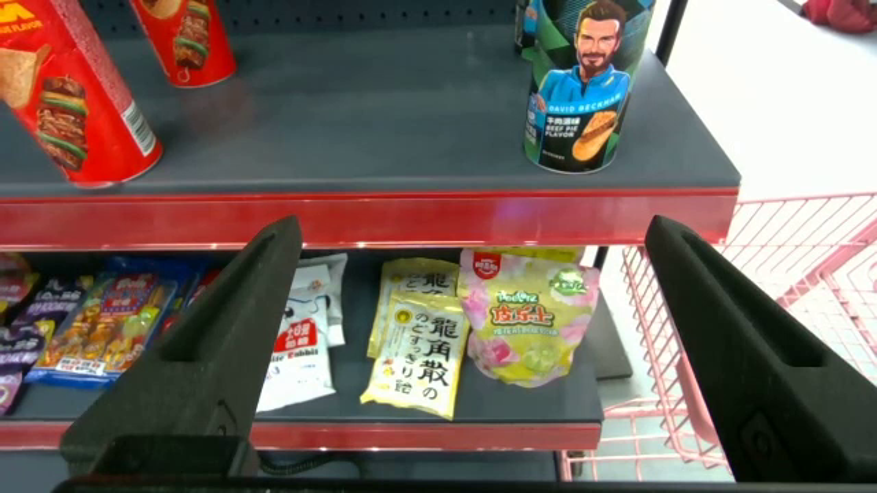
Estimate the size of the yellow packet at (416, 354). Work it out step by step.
True size ≈ 18.6 cm
Edge pixels: (406, 407), (428, 294)
Size in the image = √((428 − 406)² + (407 − 294)²) = 115 px
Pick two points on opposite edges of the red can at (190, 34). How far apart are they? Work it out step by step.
True size ≈ 6.3 cm
Edge pixels: (154, 48), (221, 23)
Size in the image = √((221 − 154)² + (48 − 23)²) = 72 px
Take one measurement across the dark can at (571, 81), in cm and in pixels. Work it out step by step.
True size ≈ 5.8 cm
Edge pixels: (533, 76), (629, 89)
Size in the image = √((629 − 533)² + (89 − 76)²) = 97 px
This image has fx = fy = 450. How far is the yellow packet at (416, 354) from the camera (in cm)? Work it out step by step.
Distance = focal length × true size ÷ size in the image = 450 × 18.6 ÷ 115 = 72.8 cm
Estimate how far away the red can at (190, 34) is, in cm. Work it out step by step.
Distance = focal length × true size ÷ size in the image = 450 × 6.3 ÷ 72 = 39.4 cm
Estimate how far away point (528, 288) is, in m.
0.59
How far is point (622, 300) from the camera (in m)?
1.15
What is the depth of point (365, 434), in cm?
65.5
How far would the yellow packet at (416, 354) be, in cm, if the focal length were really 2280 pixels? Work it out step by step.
Distance = focal length × true size ÷ size in the image = 2280 × 18.6 ÷ 115 = 368.8 cm
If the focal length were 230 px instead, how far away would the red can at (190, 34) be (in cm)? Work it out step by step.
Distance = focal length × true size ÷ size in the image = 230 × 6.3 ÷ 72 = 20.1 cm
